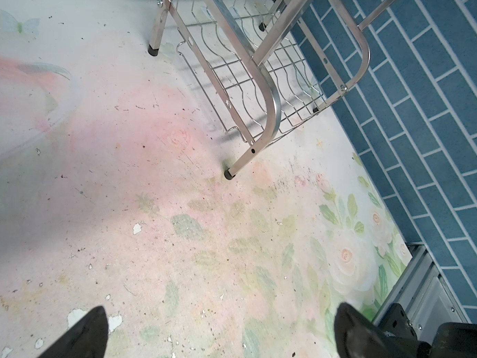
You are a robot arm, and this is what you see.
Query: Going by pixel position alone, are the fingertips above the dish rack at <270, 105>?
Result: No
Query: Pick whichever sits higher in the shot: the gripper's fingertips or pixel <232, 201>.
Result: Pixel <232, 201>
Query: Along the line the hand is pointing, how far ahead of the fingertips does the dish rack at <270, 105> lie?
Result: 19.2 centimetres
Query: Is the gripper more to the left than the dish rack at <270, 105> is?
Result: Yes
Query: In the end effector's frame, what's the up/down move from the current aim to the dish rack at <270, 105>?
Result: Up: 3.9 centimetres
